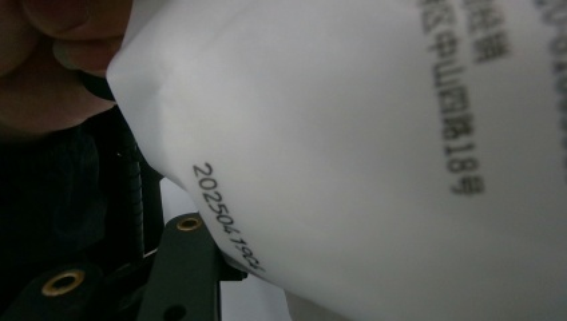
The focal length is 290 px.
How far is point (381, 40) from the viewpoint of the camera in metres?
0.047

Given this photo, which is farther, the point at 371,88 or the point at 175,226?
the point at 175,226

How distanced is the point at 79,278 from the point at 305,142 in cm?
6.4

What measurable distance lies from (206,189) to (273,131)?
0.98 inches

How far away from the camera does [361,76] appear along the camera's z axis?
48 millimetres

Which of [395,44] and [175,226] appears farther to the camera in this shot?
[175,226]

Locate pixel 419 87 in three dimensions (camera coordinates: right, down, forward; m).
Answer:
(0.022, -0.011, 0.046)

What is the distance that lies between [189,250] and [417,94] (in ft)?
0.220

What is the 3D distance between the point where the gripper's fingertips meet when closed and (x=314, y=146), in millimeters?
59

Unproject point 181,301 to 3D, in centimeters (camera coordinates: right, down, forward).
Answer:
(-2.3, 3.2, 6.5)

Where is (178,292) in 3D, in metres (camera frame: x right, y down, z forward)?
(-0.024, 0.031, 0.067)

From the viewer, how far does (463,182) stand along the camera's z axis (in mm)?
47

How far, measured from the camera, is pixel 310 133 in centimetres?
5.4

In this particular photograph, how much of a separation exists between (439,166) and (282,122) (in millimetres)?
28

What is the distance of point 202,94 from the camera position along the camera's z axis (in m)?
0.060

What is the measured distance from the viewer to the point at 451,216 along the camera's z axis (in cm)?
4.9

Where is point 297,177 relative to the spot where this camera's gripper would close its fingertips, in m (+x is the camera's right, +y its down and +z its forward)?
(-0.006, -0.003, -0.055)

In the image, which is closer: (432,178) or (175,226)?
(432,178)

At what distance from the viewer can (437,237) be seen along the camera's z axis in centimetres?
5.1

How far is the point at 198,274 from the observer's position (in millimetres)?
71

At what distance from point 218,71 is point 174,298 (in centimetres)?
5.1

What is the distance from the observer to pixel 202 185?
0.230 feet
